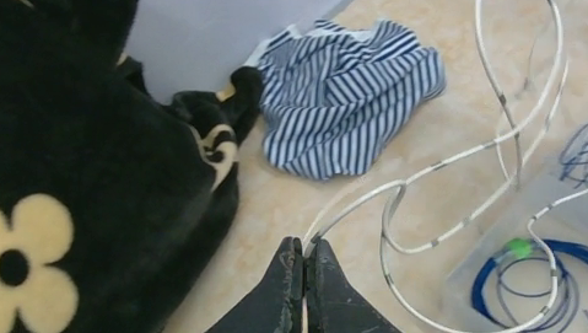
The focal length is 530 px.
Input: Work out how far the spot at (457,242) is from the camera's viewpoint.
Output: It's 50.0 cm away.
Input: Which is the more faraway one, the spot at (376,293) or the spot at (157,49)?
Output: The spot at (157,49) is deeper.
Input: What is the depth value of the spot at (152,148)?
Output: About 44.1 cm.
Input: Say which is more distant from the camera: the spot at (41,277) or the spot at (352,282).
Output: That would be the spot at (352,282).
